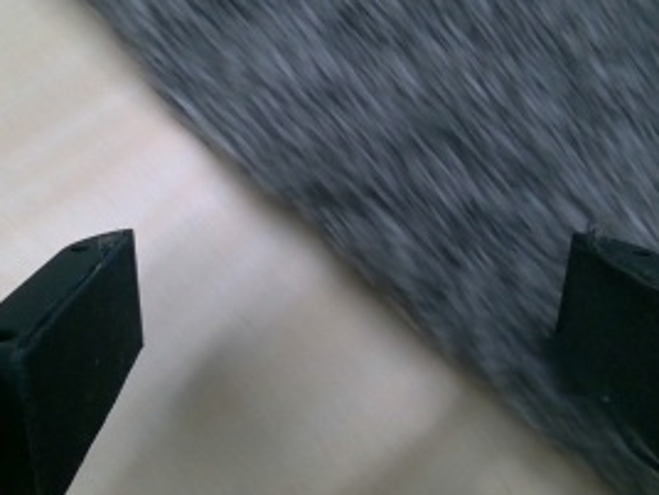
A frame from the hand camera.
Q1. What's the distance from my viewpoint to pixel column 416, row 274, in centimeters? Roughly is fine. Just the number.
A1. 15

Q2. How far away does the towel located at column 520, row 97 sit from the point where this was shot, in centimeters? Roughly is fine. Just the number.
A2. 16

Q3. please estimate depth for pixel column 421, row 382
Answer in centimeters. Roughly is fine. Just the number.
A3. 14

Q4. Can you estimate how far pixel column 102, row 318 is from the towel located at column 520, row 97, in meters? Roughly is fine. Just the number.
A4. 0.13

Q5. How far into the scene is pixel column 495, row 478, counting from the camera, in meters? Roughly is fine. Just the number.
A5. 0.14

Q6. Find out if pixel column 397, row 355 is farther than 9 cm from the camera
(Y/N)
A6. Y

